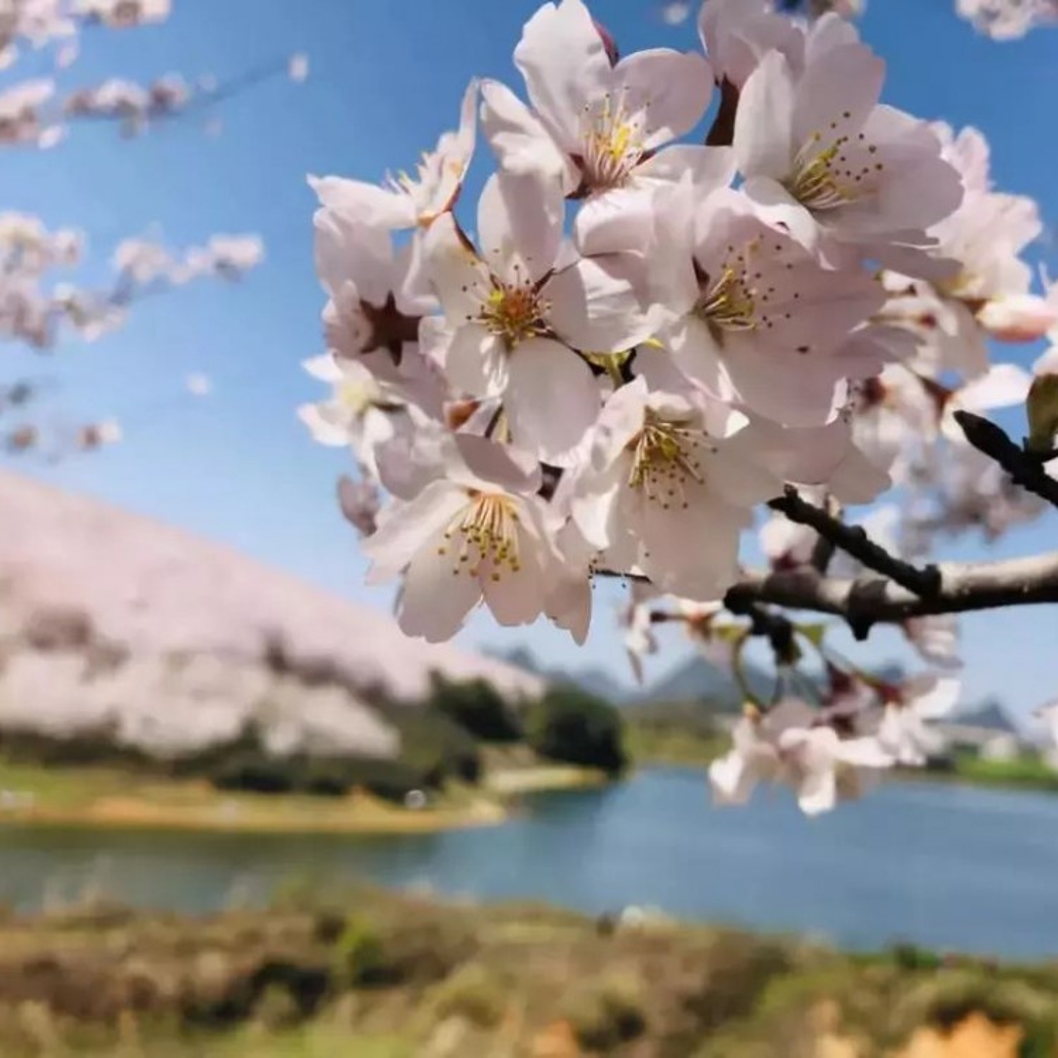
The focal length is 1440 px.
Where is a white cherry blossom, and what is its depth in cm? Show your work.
Location: (528, 313)
Edges: (488, 181), (573, 460)
Size in the image = √((573 − 488)² + (460 − 181)²) = 292 px
Real size ≈ 3.6 cm
Depth = focal length × real size / size in the image = 1440 × 3.6 / 292 = 17.8 cm
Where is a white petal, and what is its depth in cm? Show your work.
Location: (550, 399)
Edges: (539, 339), (563, 466)
Size in the image = √((563 − 539)² + (466 − 339)²) = 129 px
Real size ≈ 1.6 cm
Depth = focal length × real size / size in the image = 1440 × 1.6 / 129 = 17.9 cm
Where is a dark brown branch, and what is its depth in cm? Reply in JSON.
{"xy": [1043, 576], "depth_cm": 20.7}
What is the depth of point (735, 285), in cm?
16.9
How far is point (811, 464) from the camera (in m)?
0.177
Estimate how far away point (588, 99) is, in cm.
17.8
